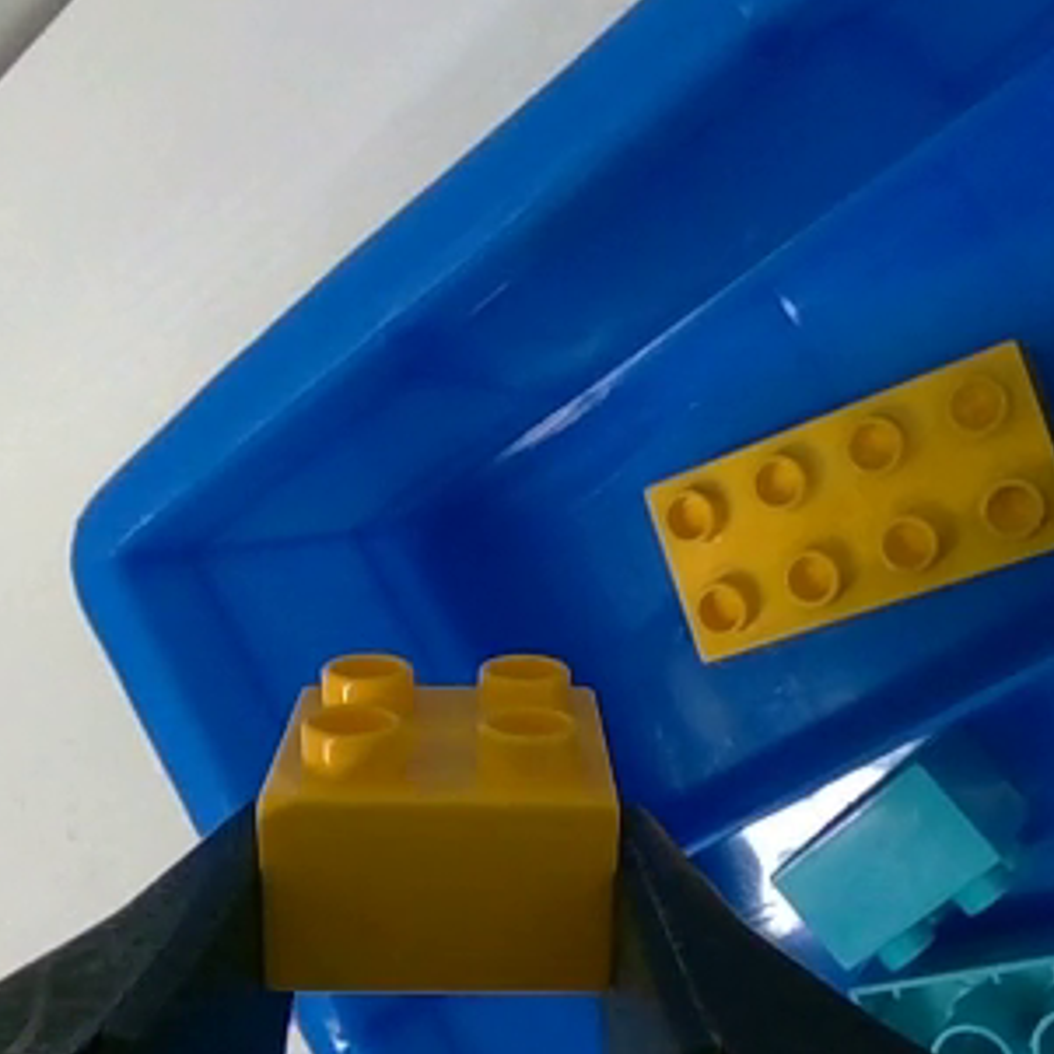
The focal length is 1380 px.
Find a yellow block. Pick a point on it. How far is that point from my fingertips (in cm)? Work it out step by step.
Where the fingertips would meet: at (445, 835), depth: about 14.9 cm
Yellow block: at (915, 491), depth: about 21.2 cm
Ahead = object depth - fingertip depth = 21.2 - 14.9 = 6.3 cm
Right of the fingertips: about 7.0 cm
Down from the fingertips: about -4.5 cm
Total distance = sqrt(ahead^2 + right^2 + down^2) = sqrt(6.3^2 + 7.0^2 + (-4.5)^2) = 10.4 cm
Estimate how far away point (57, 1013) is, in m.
0.088
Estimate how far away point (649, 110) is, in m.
0.165
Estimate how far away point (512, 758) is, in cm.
13.3
